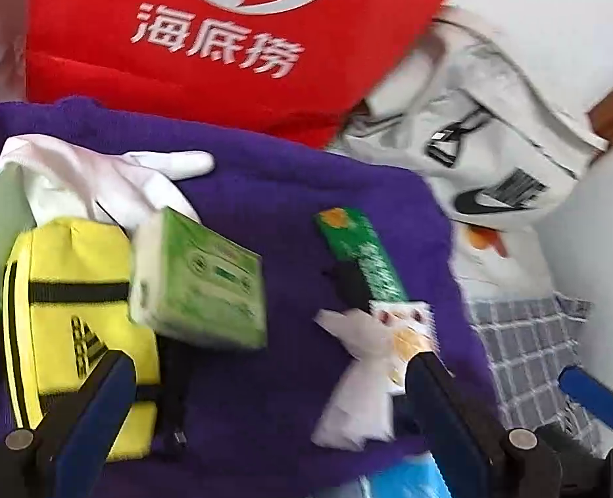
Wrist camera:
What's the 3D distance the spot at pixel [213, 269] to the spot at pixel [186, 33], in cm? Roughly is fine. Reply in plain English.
It comes to 13 cm.

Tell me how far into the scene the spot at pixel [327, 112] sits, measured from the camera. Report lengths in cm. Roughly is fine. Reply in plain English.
It's about 27 cm away.

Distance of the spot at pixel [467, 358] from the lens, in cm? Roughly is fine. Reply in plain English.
It's about 29 cm away.

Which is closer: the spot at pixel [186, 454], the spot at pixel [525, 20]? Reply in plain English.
The spot at pixel [186, 454], by the look of it.

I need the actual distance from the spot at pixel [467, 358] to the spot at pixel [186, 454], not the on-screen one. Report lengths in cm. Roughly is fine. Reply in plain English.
About 22 cm, straight-line.

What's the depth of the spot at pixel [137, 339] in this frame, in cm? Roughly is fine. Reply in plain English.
Around 17 cm.

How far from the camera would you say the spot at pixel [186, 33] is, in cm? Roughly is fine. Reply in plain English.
It's 19 cm away.

